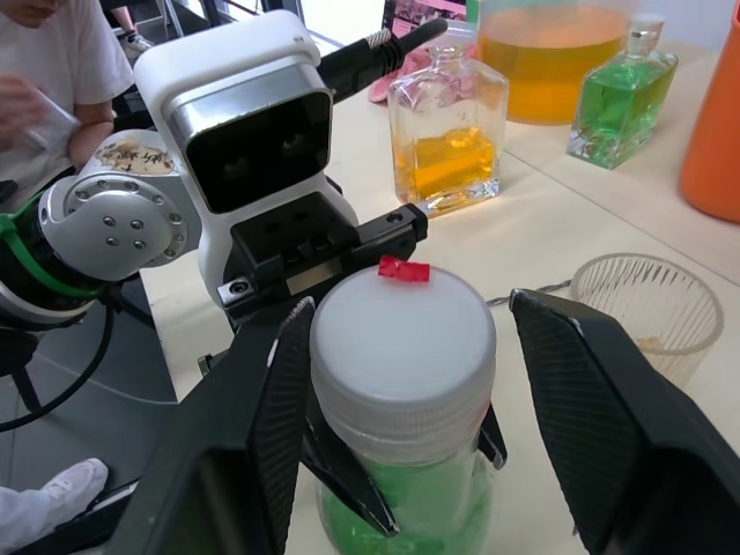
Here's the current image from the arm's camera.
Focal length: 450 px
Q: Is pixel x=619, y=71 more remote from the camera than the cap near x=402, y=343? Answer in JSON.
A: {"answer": true}
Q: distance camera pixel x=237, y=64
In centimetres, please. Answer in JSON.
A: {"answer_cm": 11.0}
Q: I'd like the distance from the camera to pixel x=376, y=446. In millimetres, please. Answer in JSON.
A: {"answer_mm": 100}
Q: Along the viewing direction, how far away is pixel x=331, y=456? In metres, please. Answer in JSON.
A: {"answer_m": 0.120}
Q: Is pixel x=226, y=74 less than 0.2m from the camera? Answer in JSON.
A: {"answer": true}
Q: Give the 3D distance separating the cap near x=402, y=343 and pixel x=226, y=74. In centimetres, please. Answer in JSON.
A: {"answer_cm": 7.8}
